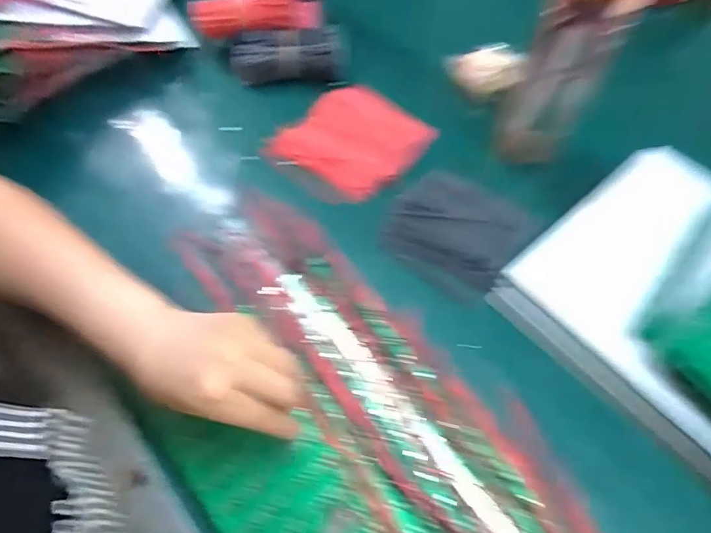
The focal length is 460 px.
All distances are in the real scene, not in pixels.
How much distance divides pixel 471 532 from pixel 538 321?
0.567 feet

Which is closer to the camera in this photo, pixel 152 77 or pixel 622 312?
pixel 622 312

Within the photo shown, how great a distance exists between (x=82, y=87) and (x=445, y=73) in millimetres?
412

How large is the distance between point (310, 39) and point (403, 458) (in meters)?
0.460

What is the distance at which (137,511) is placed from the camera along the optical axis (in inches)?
12.45

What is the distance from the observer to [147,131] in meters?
0.506

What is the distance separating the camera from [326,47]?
536 mm

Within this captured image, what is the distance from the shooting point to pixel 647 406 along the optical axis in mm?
354

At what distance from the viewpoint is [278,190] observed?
1.554 feet

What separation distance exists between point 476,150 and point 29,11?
49.0 centimetres

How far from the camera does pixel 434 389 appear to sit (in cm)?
36.8

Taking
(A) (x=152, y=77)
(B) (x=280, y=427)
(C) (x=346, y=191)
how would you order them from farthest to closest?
(A) (x=152, y=77) > (C) (x=346, y=191) > (B) (x=280, y=427)

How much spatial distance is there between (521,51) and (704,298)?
0.342 meters

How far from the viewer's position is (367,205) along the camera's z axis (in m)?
0.459

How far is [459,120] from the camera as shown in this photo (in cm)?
53.3

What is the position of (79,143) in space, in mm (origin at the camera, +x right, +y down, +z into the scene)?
(-287, -129, 491)

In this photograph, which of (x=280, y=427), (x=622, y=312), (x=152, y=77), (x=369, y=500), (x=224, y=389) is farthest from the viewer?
(x=152, y=77)

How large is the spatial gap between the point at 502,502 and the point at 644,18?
2.319 ft

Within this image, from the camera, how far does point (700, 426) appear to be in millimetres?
332

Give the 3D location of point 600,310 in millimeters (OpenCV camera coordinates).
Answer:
(205, 37, 384)

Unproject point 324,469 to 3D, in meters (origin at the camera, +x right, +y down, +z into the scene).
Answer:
(-0.023, 0.149, 0.341)

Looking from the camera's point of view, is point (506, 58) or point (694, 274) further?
point (506, 58)

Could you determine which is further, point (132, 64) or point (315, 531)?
point (132, 64)
